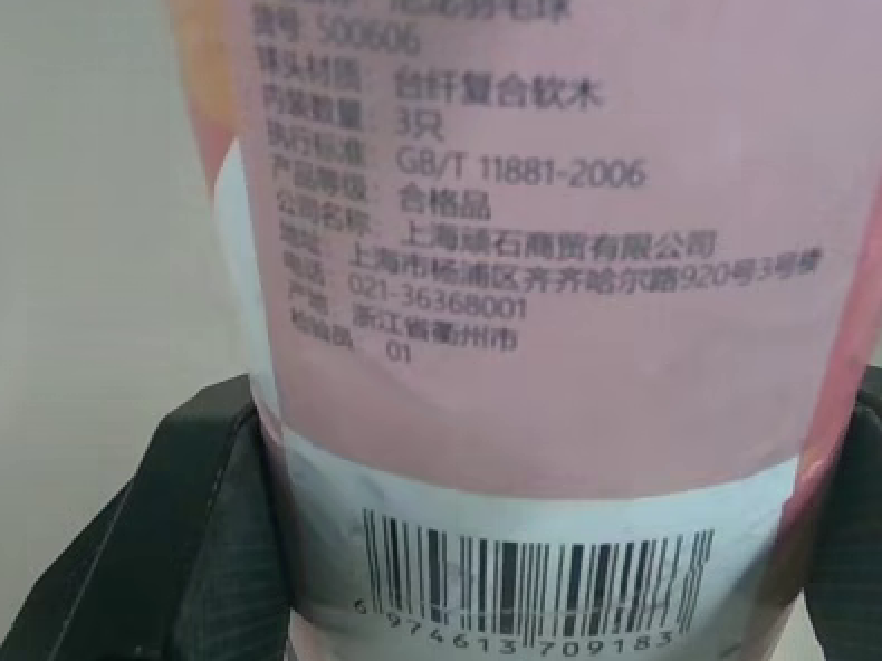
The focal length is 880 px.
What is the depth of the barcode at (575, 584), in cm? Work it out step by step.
True size ~ 2.6 cm
Edges: (368, 574), (698, 591)
Size in the image = sqrt((698 - 368)**2 + (591 - 574)**2) = 330 px
Distance = focal length * true size / size in the image = 880 * 2.6 / 330 = 6.9 cm
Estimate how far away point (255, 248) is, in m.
0.061
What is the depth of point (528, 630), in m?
0.068
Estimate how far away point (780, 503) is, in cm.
6.6
